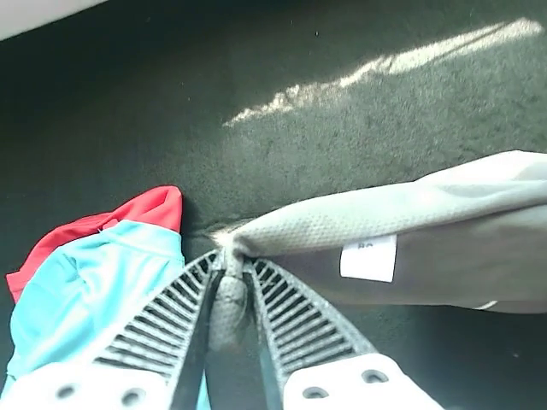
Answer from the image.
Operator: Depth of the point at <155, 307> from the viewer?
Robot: 99 mm
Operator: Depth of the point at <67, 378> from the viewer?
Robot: 73 mm
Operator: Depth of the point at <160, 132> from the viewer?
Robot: 417 mm
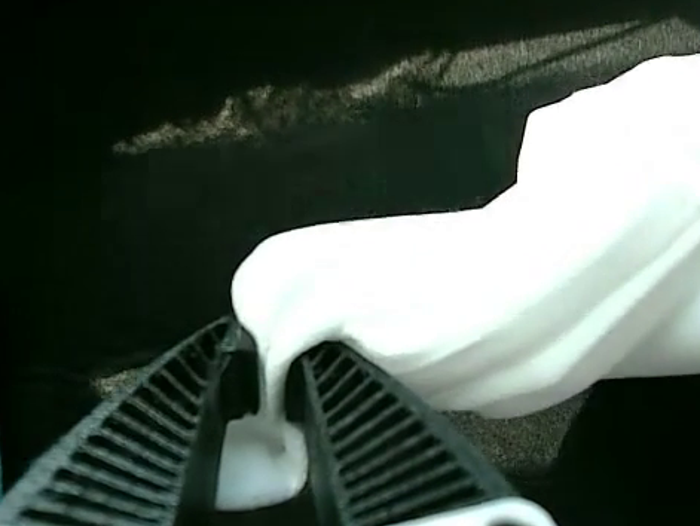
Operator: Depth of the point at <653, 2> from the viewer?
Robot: 325 mm
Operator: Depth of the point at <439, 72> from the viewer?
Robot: 326 mm
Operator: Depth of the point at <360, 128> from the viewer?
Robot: 324 mm
